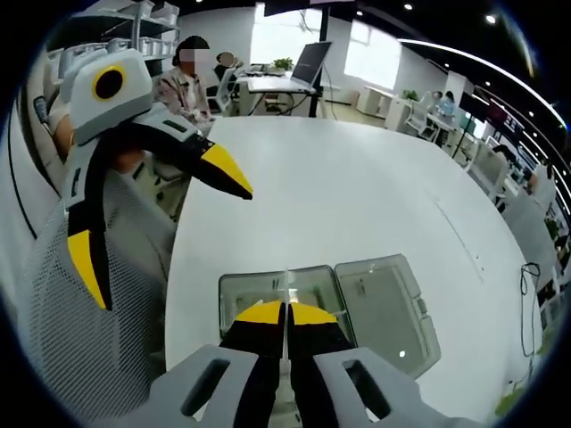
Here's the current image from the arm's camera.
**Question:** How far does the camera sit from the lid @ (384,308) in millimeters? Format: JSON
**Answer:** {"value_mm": 176}

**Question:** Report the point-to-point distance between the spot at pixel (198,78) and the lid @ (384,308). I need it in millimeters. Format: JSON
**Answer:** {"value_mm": 1457}

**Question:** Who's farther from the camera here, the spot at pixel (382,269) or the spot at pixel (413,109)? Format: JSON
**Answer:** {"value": "spot at pixel (413,109)"}

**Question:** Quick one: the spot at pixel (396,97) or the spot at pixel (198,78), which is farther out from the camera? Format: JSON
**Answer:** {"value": "spot at pixel (396,97)"}

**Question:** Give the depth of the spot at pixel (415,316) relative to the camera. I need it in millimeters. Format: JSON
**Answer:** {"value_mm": 165}

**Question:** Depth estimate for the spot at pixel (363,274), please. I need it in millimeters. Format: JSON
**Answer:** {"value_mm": 203}

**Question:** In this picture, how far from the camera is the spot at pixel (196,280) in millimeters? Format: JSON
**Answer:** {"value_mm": 207}

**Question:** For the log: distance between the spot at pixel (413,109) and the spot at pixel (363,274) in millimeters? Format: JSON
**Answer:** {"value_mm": 3685}

